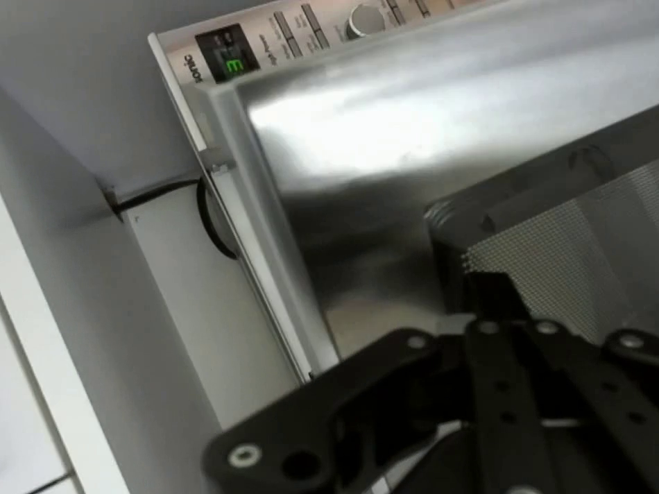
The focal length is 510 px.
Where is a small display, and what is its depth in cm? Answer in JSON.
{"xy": [223, 44], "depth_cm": 35.0}
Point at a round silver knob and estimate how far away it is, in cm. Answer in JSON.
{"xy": [368, 21], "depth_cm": 36.0}
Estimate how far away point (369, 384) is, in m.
0.104
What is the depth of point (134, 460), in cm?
29.0
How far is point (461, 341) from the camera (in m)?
0.126
